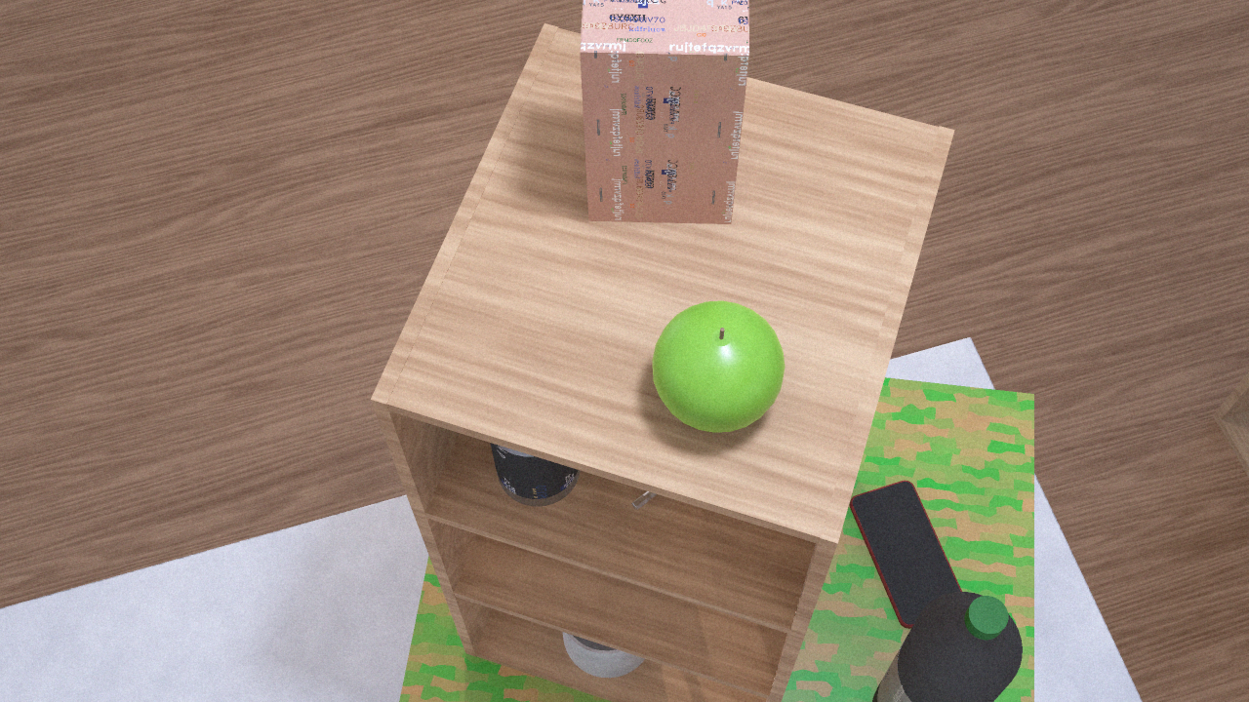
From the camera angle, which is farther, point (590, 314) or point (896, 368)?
point (896, 368)

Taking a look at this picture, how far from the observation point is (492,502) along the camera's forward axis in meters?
1.067

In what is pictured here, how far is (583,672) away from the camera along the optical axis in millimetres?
1383

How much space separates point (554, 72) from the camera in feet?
3.339

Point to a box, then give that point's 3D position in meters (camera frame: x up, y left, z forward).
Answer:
(663, 107), at (0.143, -0.023, 0.848)

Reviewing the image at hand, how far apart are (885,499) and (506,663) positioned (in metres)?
0.413

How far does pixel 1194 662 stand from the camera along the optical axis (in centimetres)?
223.7

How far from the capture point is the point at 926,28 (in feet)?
9.254

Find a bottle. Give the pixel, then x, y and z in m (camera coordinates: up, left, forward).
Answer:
(955, 653), at (-0.236, -0.258, 1.129)

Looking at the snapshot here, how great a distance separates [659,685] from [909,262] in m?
0.595

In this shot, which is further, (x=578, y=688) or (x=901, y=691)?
(x=578, y=688)

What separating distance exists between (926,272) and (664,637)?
1.495 metres

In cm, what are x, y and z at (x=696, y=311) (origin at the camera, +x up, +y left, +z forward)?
(2.3, -4.2, 85.2)

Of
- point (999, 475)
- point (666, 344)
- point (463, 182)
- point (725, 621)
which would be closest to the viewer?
point (666, 344)

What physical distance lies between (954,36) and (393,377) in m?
2.154

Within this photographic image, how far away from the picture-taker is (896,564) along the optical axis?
1.434 m

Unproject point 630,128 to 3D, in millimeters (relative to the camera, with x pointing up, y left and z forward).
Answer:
(134, -4, 867)

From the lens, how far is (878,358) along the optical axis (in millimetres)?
911

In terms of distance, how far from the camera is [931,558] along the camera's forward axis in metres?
1.437
